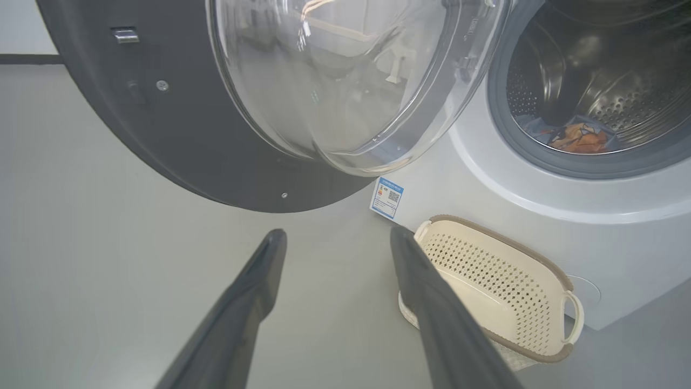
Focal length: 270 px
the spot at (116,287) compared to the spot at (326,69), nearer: the spot at (326,69)
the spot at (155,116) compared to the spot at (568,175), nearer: the spot at (155,116)
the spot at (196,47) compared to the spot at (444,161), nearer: the spot at (196,47)
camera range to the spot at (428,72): 35.5 centimetres
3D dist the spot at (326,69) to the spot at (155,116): 14.6 centimetres
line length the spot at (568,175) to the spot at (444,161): 20.1 centimetres
